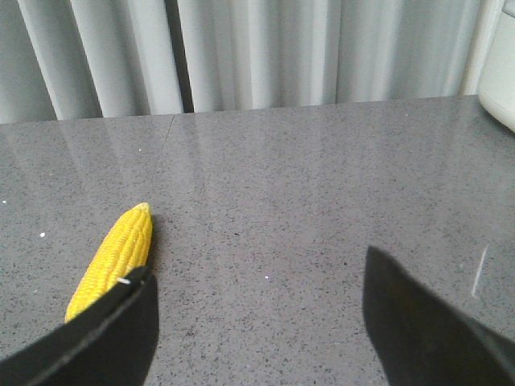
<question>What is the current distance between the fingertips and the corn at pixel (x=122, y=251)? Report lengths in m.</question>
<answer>roughly 0.291 meters</answer>
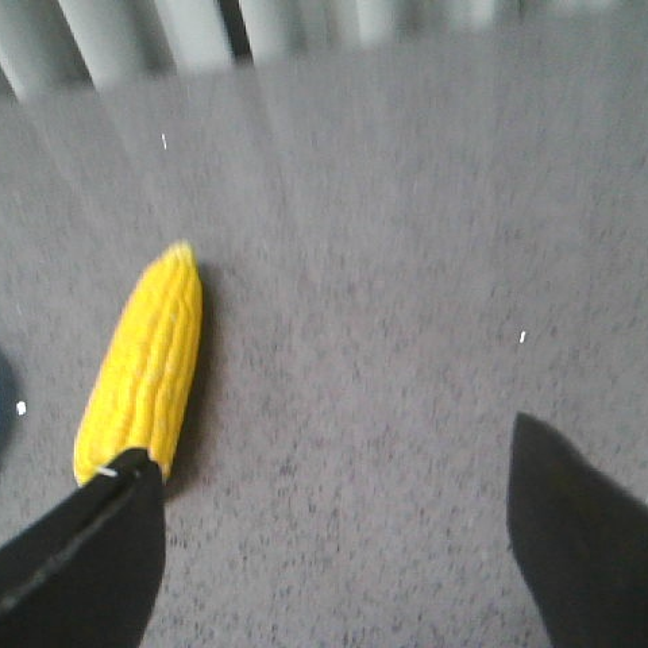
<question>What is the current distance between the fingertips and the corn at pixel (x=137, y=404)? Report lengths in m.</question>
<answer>roughly 0.233 meters</answer>
